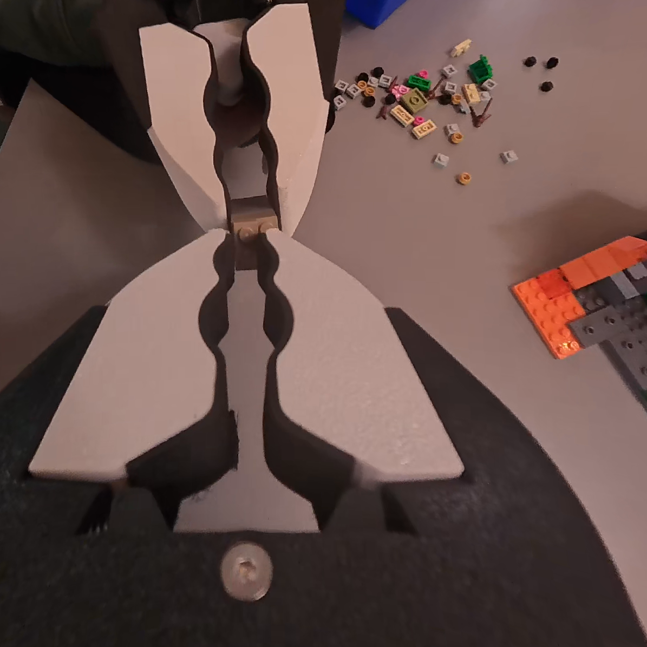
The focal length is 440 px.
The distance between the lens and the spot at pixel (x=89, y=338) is 8.1 cm.
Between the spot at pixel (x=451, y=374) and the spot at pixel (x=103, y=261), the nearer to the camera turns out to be the spot at pixel (x=451, y=374).
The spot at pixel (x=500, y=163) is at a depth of 32.1 cm.
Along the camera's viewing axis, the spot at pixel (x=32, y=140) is 25.1 cm out.
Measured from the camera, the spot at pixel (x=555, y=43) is 36.2 cm away.
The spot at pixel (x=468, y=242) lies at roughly 30.0 cm from the camera.
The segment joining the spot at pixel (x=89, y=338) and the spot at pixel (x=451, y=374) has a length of 6.9 cm.
